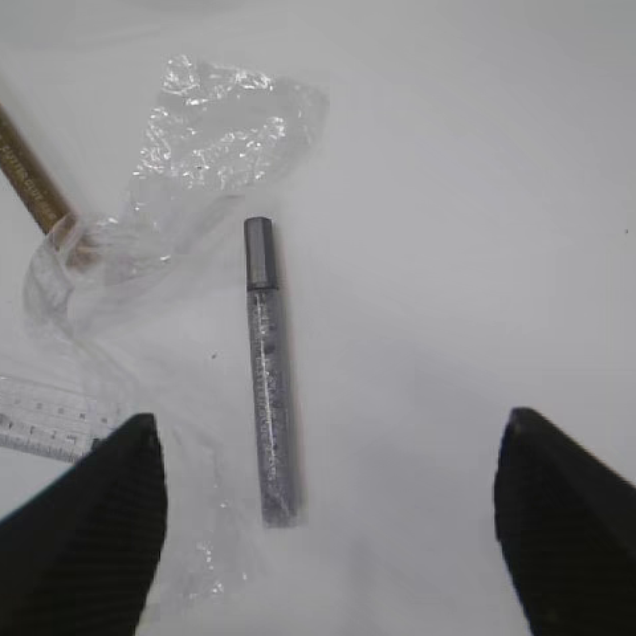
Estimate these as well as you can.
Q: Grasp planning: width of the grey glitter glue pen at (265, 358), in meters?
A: 0.016 meters
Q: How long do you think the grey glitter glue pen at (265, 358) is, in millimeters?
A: 128 millimeters
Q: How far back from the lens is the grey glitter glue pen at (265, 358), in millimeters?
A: 270 millimeters
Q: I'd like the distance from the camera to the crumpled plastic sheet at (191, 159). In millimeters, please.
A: 304 millimeters
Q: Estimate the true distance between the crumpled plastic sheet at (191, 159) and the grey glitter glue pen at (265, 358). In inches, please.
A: 4.0 inches
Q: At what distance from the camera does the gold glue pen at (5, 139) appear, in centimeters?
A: 30.6 centimeters
